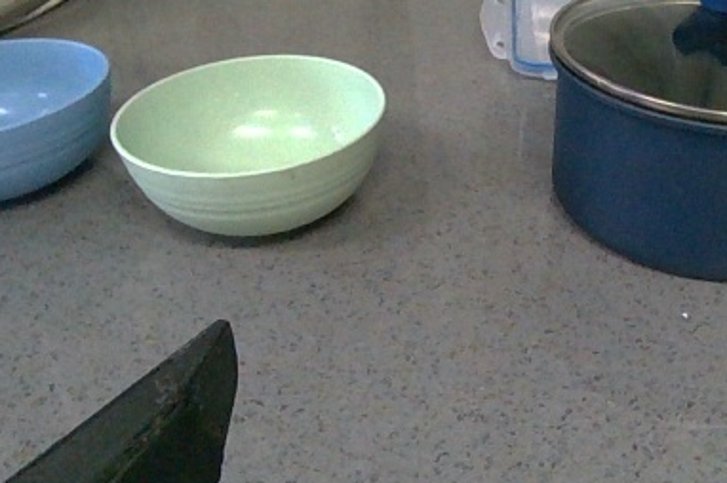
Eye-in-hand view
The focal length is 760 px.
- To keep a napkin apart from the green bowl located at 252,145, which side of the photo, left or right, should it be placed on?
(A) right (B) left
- (A)
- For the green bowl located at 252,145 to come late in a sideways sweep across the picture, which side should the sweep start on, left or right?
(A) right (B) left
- (A)
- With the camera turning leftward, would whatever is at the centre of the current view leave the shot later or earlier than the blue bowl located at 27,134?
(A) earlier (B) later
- (A)
